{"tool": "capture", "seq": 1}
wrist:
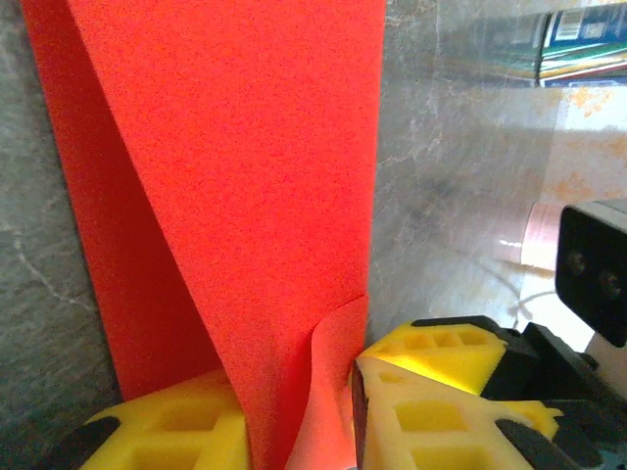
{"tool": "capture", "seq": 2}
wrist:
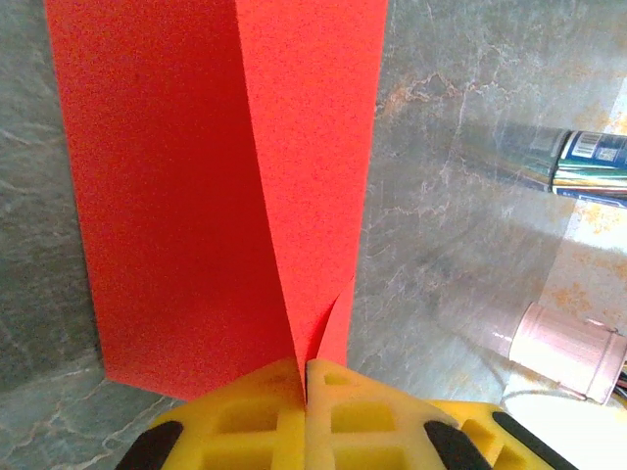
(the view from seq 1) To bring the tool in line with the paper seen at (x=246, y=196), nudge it left.
